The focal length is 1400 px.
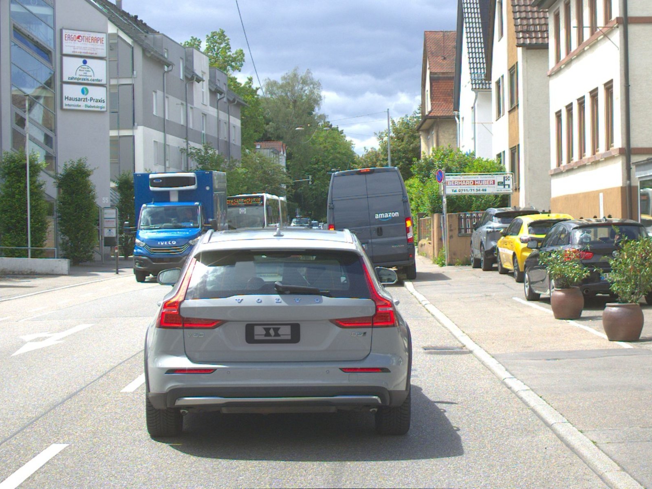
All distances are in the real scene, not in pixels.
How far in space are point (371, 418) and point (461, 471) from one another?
918 millimetres

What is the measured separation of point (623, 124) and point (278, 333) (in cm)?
2479

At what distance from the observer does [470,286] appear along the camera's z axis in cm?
3088

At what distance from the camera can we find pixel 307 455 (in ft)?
30.4

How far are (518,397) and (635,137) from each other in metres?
19.4

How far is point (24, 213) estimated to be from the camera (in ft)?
149

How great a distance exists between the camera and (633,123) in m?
30.7

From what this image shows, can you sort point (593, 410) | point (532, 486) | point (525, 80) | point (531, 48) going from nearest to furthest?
point (532, 486) → point (593, 410) → point (531, 48) → point (525, 80)

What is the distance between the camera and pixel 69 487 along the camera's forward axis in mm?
8163

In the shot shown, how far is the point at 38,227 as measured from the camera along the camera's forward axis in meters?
45.6

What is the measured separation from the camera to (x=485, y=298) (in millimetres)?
26843

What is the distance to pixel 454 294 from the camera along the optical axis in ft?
92.5

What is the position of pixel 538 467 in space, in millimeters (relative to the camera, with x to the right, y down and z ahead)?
(1329, 1386, 8721)

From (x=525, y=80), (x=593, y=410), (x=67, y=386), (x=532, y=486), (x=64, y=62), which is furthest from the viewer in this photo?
(x=64, y=62)

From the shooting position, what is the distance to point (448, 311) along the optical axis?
2329 centimetres

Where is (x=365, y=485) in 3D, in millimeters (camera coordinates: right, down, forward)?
(233, 1408, 8215)

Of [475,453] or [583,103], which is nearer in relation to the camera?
[475,453]

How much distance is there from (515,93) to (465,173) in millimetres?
6789

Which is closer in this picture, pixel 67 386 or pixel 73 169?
pixel 67 386

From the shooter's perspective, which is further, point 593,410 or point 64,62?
point 64,62

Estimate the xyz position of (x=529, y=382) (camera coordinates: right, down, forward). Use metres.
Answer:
(1.91, 1.29, 13.10)

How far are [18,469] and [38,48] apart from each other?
47390 mm

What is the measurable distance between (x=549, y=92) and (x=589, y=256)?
2669 cm
